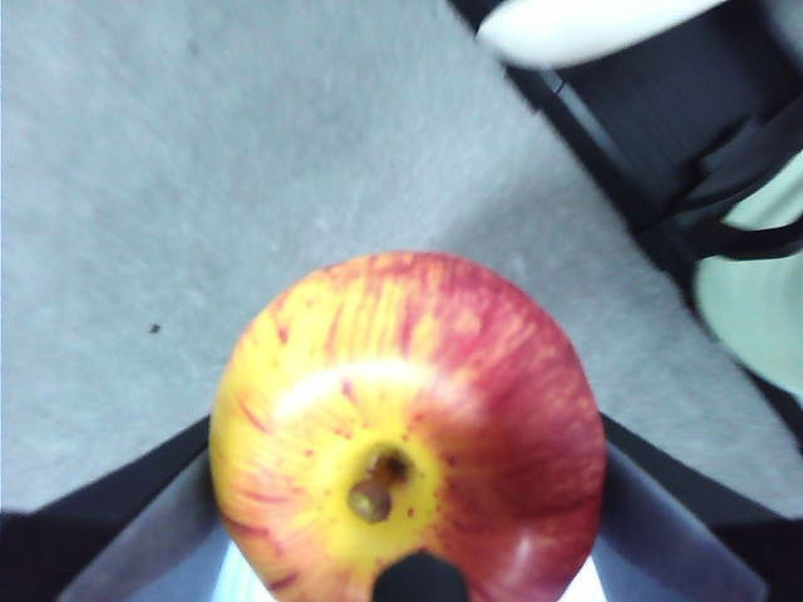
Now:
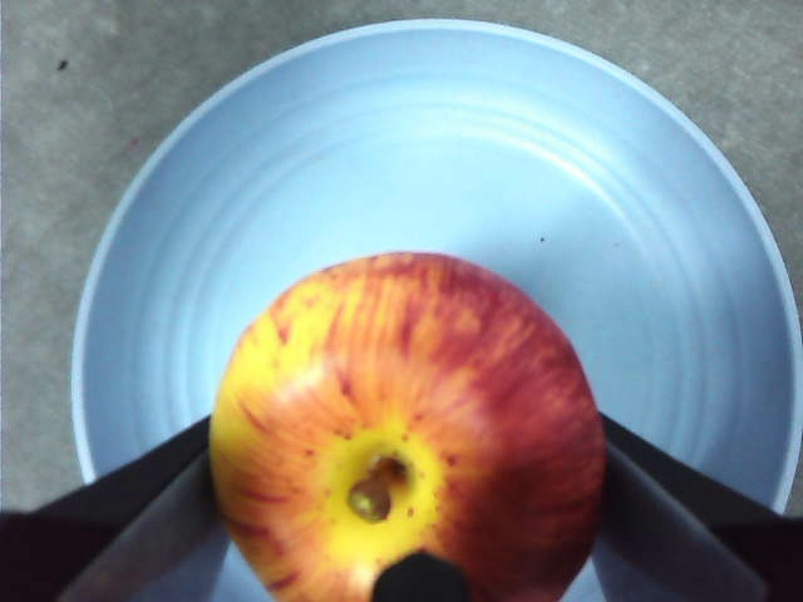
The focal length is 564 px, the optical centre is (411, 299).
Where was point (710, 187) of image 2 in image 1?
hidden
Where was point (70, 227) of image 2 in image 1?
hidden
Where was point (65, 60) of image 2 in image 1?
[161, 329]
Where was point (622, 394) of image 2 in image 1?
out of view
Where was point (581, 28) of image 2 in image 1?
hidden
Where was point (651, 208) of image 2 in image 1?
hidden
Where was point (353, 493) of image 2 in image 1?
moved
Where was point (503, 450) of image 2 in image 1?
moved
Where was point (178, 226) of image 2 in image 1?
hidden
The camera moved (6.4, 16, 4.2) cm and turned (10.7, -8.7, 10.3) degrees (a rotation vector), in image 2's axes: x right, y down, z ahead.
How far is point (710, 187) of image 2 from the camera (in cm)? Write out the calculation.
In image 1: hidden, so can't triangulate
Depth ≈ 16.6 cm
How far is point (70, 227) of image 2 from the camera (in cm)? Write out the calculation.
In image 1: hidden, so can't triangulate
Depth ≈ 19.2 cm
